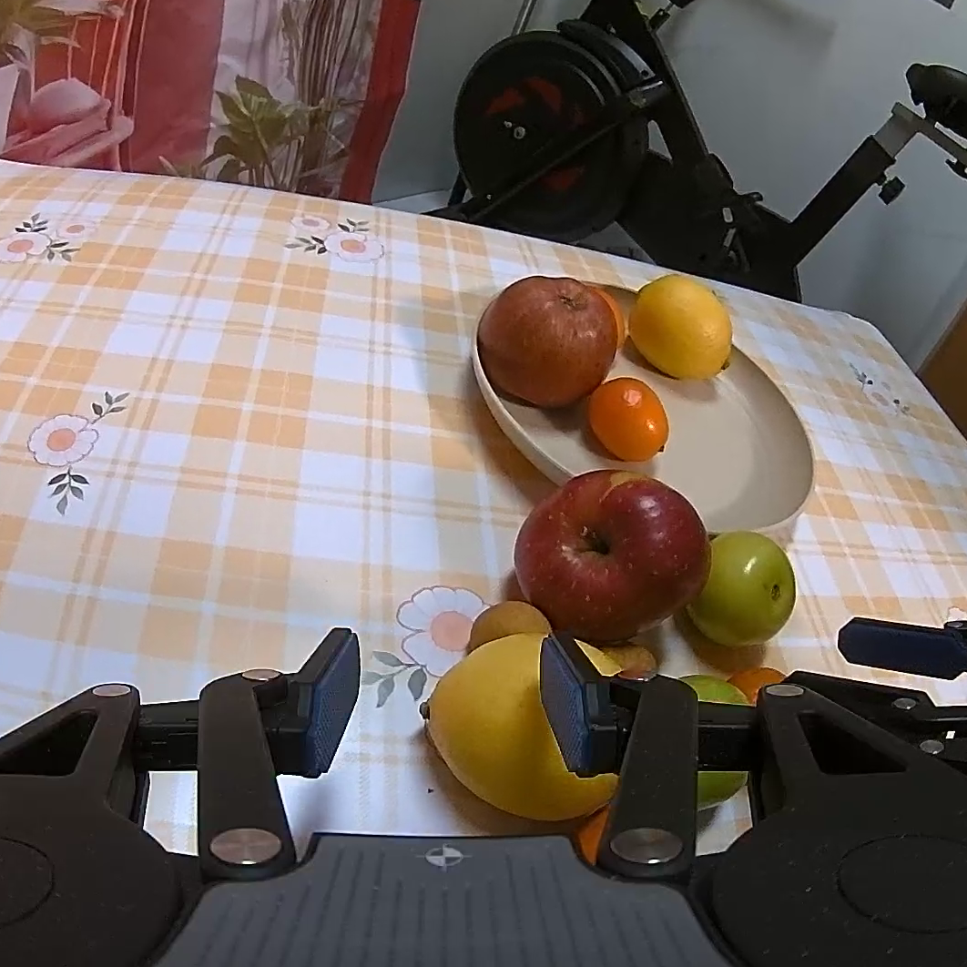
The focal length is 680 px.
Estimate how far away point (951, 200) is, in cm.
100.8
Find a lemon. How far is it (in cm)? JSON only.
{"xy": [679, 326], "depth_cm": 36.0}
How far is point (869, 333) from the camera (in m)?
0.580
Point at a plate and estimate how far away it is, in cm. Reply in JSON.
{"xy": [740, 457], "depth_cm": 35.5}
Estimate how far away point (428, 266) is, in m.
0.420
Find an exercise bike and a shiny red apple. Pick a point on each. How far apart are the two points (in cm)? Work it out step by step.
Exercise bike: at (558, 112), depth ≈ 123.1 cm
Shiny red apple: at (614, 552), depth ≈ 22.1 cm
Difference across the image ≈ 80.4 cm
Depth difference = 123.1 - 22.1 = 101.0 cm
Straight-line distance = √(difference across the image² + depth difference²) = √(80.4² + 101.0²) = 129.1 cm
